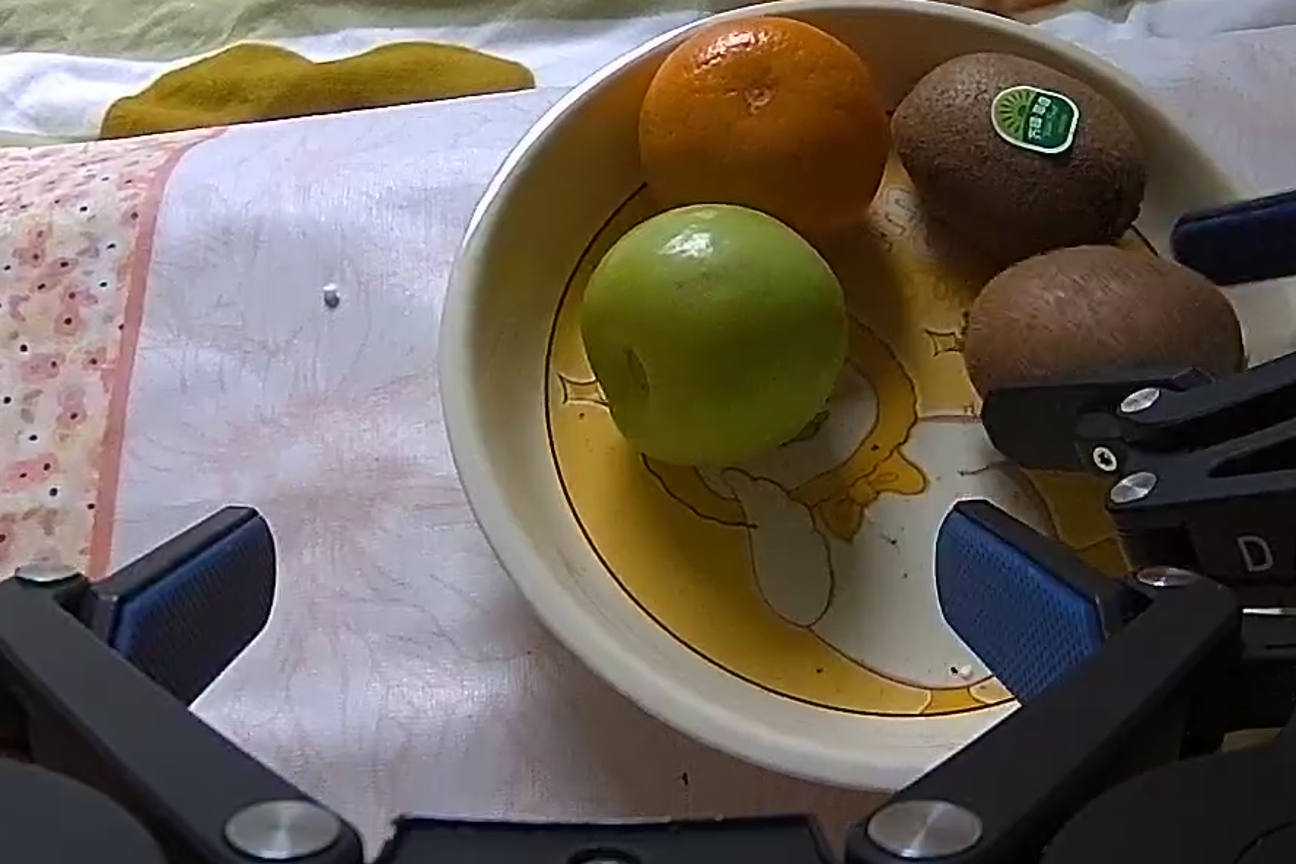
### Estimate how far from the lens the round green sticker is. Use inches. Tell me briefly.
Depth: 9.5 in.

### check: width of the green apple < 1 in?
no

